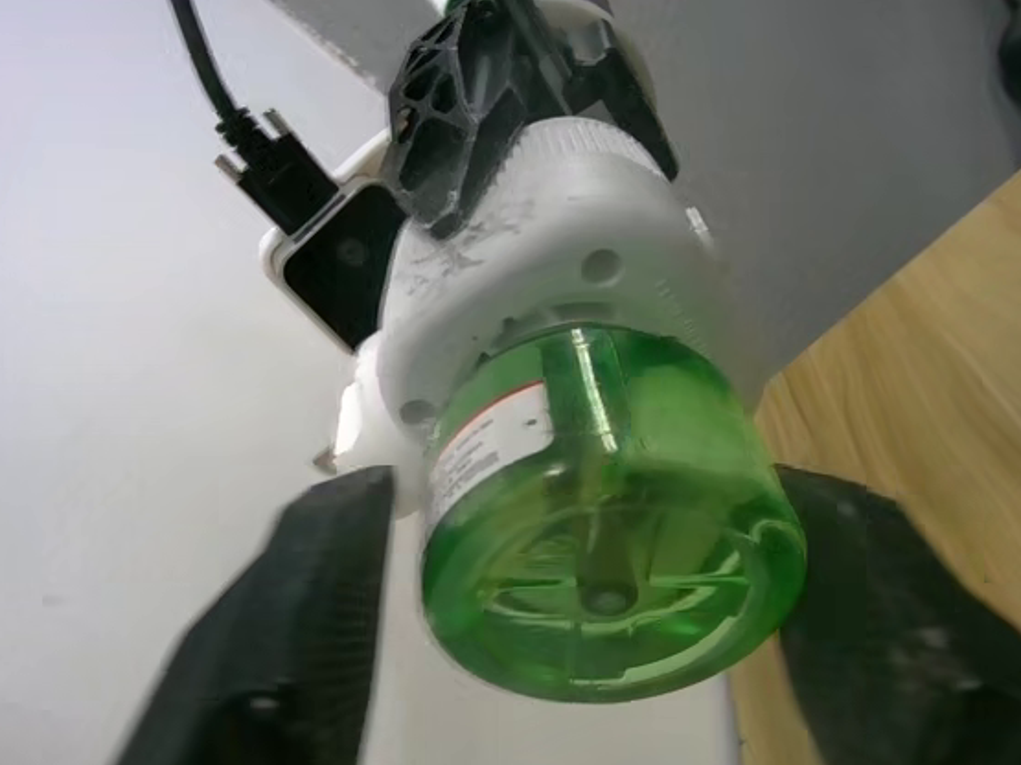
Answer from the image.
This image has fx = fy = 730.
<question>What gripper opening do I need for the glossy green bottle at pixel (613, 556)?</question>
<answer>4.0 centimeters.</answer>
